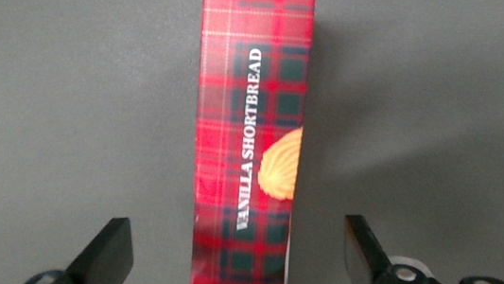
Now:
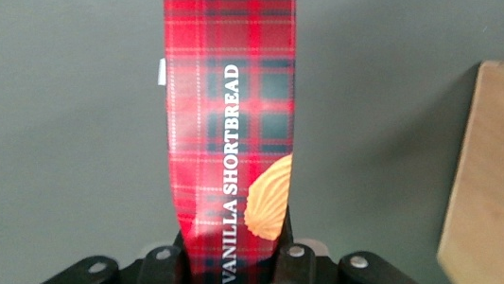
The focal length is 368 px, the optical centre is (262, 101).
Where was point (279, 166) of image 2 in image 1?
moved
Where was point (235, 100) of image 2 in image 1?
moved
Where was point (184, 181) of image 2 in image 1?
moved
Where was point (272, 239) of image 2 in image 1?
moved
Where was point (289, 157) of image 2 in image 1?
moved
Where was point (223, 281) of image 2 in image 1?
moved
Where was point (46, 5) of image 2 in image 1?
[47, 82]
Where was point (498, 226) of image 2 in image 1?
out of view
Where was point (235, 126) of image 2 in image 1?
moved
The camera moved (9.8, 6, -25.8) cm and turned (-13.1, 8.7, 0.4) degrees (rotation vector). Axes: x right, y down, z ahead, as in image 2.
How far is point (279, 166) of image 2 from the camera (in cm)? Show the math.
Match in image 1: it moved, so can't triangulate
Estimated depth ≈ 11.3 cm
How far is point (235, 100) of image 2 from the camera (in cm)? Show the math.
Match in image 1: it moved, so can't triangulate
Estimated depth ≈ 11.0 cm
